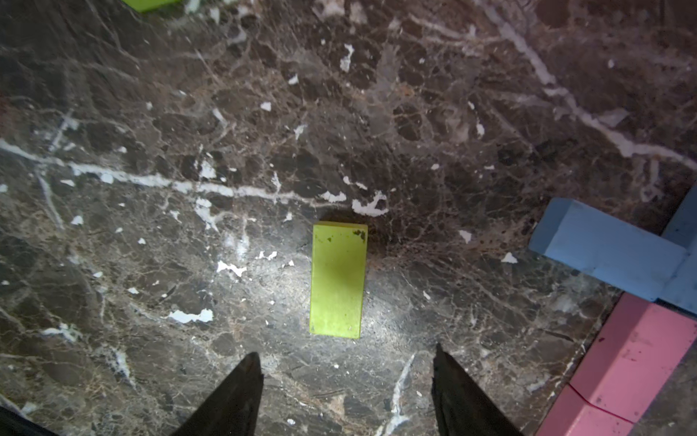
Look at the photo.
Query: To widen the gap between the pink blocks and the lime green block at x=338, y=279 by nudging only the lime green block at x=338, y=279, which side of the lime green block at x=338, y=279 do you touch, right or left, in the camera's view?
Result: Right
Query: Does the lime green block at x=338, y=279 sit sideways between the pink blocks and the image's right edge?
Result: No
